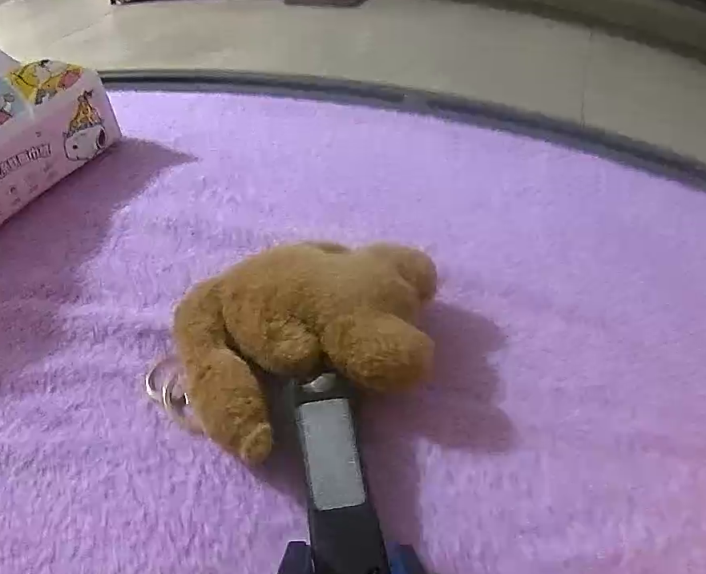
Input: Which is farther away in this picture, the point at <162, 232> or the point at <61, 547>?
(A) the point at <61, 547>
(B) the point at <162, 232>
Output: B
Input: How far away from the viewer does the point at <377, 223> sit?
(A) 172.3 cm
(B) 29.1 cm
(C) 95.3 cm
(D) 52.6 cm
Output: B
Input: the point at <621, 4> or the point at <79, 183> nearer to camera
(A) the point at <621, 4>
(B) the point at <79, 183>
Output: B
